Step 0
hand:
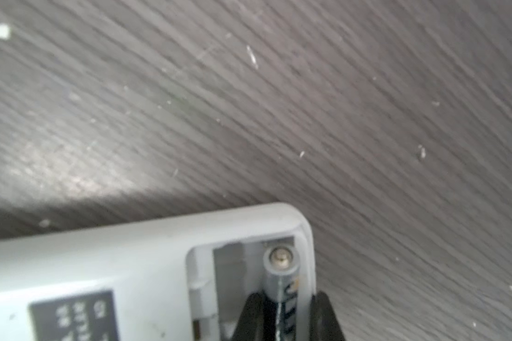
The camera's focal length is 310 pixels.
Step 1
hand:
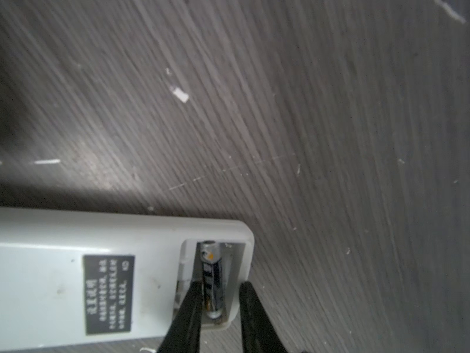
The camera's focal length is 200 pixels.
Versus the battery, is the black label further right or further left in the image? left
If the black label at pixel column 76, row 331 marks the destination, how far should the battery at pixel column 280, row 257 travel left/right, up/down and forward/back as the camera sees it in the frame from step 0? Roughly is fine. 47 millimetres left, 12 millimetres down and 11 millimetres back
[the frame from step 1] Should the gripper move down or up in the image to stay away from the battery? down
